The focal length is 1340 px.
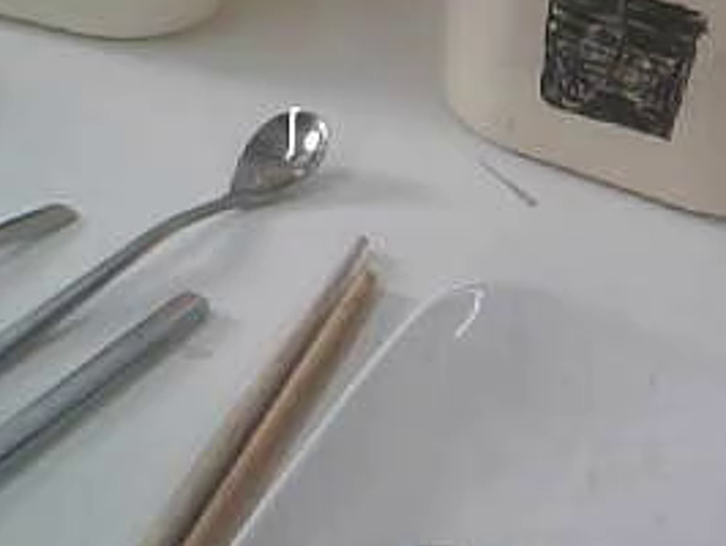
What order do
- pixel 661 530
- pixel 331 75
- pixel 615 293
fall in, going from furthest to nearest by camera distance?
pixel 331 75 > pixel 615 293 > pixel 661 530

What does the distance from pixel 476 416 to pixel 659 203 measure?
15.1cm

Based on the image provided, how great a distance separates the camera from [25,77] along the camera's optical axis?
53.2cm

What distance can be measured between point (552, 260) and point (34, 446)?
18.7 cm

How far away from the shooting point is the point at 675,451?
38.2cm

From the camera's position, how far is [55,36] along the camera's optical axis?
1.853 feet

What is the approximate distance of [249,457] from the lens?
365 millimetres

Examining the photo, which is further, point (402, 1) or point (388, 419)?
point (402, 1)

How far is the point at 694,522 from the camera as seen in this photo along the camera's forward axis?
35.9cm

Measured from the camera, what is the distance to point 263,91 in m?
0.542

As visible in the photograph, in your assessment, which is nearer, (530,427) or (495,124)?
(530,427)

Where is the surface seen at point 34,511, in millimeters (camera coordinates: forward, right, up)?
(346, -82, -60)

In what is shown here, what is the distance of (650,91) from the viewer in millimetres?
464

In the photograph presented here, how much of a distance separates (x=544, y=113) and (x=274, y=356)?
155mm

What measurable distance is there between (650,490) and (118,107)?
0.260 metres

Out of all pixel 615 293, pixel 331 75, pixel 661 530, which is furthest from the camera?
pixel 331 75

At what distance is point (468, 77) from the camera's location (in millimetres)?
508

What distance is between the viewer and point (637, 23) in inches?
17.69

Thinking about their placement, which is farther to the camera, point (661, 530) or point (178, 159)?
point (178, 159)

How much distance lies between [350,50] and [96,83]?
11.1 centimetres

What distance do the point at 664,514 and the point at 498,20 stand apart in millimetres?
198

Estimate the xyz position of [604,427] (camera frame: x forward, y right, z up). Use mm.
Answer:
(388, 71, -45)

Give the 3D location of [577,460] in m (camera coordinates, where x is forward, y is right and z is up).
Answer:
(0.376, 0.060, -0.053)
